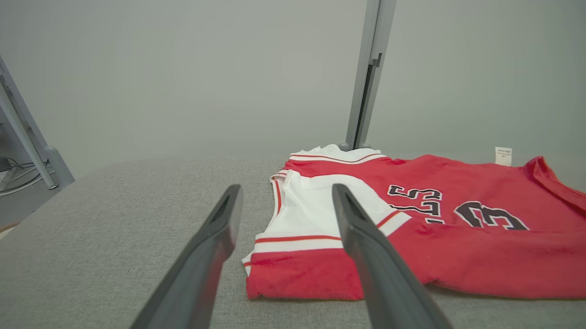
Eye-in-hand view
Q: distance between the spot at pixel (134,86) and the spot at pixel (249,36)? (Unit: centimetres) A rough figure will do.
~36 cm
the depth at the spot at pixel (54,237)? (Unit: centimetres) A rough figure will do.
23 cm, roughly.
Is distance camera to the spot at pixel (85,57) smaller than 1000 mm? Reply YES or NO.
YES
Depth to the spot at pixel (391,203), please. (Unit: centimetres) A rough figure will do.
Depth: 27 cm.
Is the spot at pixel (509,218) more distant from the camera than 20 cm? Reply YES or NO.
YES
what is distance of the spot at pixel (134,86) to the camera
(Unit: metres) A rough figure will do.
0.62 m.
